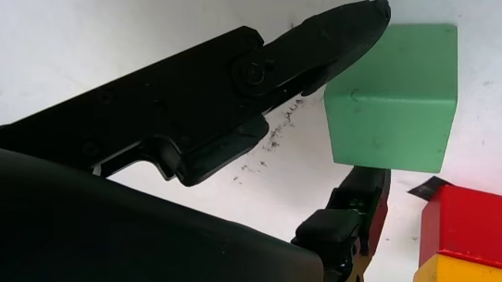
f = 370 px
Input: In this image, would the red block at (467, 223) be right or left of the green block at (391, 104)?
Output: right
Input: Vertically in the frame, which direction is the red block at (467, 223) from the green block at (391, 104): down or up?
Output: down
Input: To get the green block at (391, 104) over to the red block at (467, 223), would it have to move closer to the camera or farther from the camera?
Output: farther
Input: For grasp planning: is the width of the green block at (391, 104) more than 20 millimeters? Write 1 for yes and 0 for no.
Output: 1
